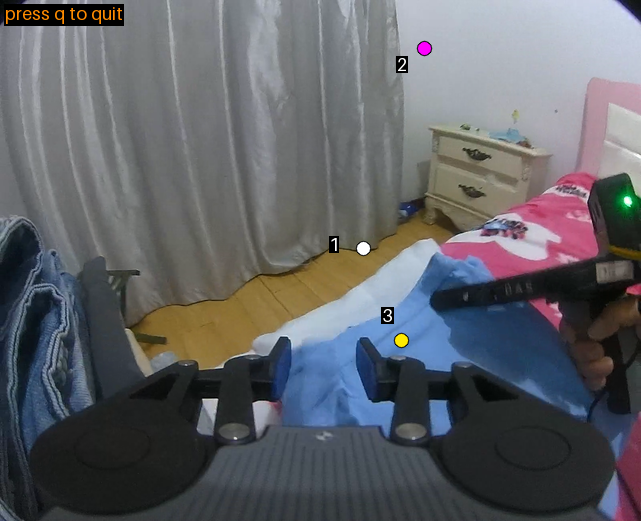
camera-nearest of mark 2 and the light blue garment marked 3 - The light blue garment marked 3.
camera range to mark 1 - 140 centimetres.
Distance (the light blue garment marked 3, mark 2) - 165 centimetres.
